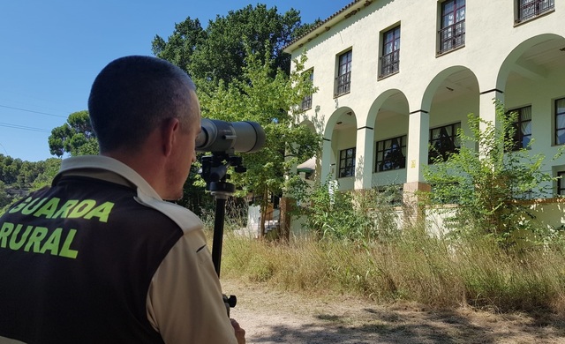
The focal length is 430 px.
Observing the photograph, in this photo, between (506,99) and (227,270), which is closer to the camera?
(227,270)

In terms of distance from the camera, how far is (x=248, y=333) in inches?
201

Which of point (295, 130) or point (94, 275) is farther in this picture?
point (295, 130)

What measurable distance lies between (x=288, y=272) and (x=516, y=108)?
10134mm

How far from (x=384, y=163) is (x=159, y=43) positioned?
67.1ft

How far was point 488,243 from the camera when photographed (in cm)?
716

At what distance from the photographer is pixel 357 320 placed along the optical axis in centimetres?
548

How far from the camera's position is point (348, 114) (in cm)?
1752

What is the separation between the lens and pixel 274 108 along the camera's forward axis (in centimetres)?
1515

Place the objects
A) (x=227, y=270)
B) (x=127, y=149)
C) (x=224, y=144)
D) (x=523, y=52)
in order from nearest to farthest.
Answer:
(x=127, y=149)
(x=224, y=144)
(x=227, y=270)
(x=523, y=52)

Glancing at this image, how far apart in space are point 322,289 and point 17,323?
638cm

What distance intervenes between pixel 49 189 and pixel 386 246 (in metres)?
6.66

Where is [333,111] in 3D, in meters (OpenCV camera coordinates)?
(1.91, -2.28, 16.31)

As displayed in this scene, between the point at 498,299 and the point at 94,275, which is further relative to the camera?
the point at 498,299

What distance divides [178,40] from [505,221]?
25935 mm

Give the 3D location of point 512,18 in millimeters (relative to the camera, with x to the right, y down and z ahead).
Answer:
(5723, -3834, 10766)

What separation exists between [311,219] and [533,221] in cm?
598

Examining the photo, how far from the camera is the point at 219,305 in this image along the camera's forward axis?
96 centimetres

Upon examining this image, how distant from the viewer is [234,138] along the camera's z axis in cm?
214

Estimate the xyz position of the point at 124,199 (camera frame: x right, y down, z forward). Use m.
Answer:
(-0.36, 0.06, 0.98)

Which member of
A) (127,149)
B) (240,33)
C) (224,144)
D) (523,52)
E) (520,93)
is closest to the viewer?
(127,149)

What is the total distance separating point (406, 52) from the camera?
44.6 ft

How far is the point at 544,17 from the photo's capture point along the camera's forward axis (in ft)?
33.4
